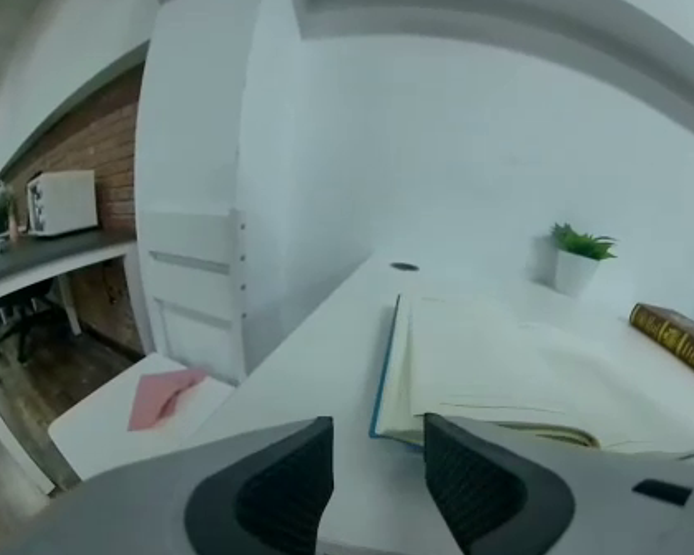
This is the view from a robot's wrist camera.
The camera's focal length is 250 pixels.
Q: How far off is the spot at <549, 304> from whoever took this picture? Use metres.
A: 0.406 m
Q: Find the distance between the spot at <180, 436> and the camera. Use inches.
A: 16.8 in
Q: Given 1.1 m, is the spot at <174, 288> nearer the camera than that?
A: yes
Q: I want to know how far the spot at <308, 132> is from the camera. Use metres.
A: 0.607 m
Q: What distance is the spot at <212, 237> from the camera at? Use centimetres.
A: 51.1 cm
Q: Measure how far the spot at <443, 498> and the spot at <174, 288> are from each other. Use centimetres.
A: 71.7 cm
